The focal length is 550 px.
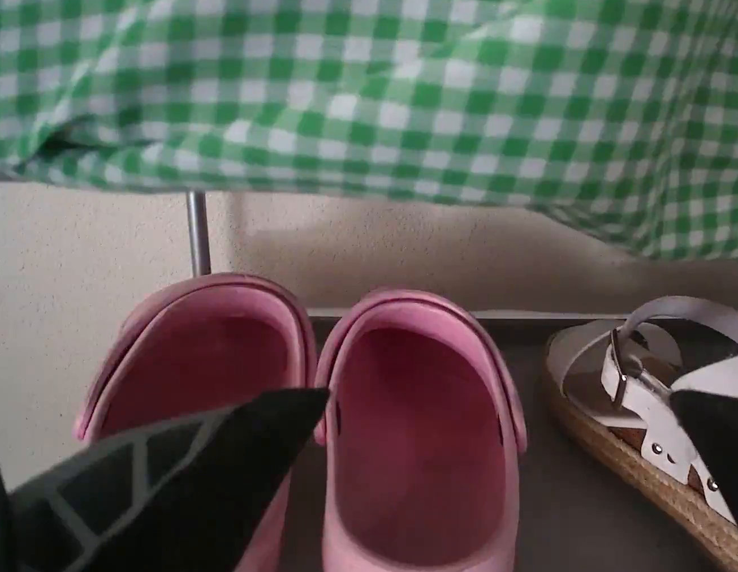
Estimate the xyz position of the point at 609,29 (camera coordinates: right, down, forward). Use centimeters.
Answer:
(2.8, -3.2, 6.1)

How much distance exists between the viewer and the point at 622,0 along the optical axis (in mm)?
59

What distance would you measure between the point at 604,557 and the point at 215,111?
9.24 inches

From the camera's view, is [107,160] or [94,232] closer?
[107,160]

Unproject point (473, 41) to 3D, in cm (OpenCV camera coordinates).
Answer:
(1.2, -2.9, 6.2)

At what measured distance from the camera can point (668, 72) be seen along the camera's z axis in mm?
69

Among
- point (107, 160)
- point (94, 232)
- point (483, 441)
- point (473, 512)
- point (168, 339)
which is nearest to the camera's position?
point (107, 160)

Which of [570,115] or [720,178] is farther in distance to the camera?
[720,178]

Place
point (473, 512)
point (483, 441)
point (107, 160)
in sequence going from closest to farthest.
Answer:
point (107, 160) < point (473, 512) < point (483, 441)

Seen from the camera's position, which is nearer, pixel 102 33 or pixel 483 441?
pixel 102 33

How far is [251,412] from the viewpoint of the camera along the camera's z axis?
0.102m

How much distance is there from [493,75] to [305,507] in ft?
0.754

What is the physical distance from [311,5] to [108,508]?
0.242ft

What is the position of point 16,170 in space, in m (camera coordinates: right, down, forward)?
(-0.057, -0.018, 0.090)

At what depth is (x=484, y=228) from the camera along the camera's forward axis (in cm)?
43.3

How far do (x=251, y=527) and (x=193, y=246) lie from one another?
0.346 m

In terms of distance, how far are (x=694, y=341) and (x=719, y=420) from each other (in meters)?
0.186

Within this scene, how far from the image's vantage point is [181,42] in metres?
0.073

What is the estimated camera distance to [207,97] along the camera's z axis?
7.8cm

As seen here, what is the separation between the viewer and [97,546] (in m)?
0.068

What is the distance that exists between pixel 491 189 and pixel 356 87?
0.076 feet

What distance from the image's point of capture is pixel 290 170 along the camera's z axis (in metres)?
0.077

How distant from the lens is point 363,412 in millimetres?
280
